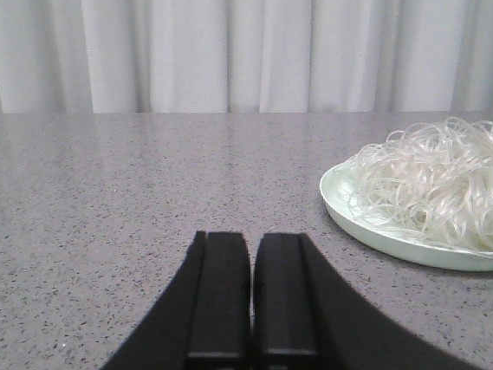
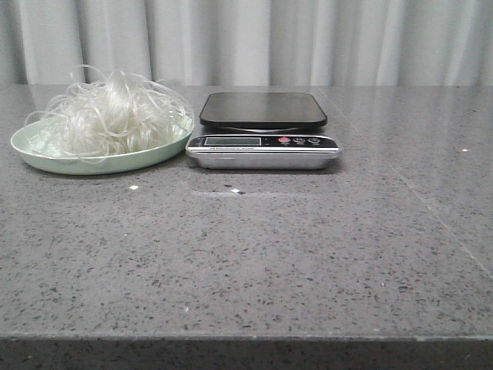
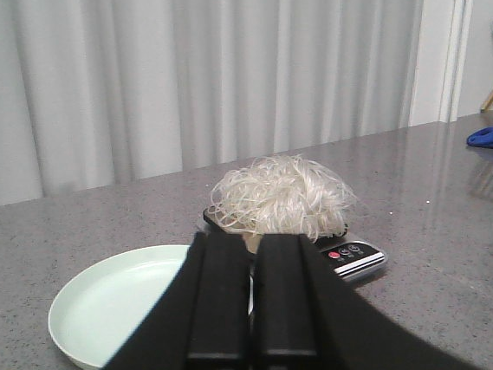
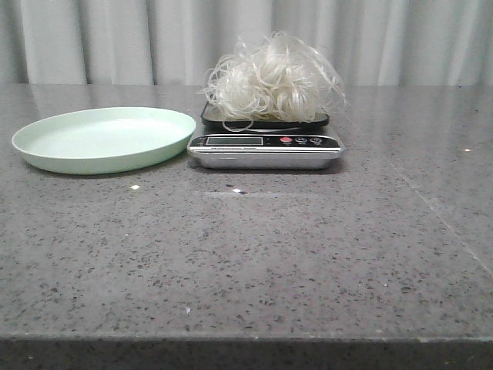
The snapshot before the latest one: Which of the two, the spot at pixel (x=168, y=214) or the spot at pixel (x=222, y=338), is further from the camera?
spot at pixel (x=168, y=214)
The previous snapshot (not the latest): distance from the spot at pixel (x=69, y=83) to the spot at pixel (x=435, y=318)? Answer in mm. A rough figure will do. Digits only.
600
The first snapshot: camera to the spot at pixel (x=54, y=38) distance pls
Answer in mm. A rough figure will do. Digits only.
682
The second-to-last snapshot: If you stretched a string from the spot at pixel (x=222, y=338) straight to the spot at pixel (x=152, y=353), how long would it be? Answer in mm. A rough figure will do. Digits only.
13
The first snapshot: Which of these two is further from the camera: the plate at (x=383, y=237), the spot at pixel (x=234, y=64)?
spot at pixel (x=234, y=64)
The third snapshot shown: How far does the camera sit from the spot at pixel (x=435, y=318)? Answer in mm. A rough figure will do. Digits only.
398
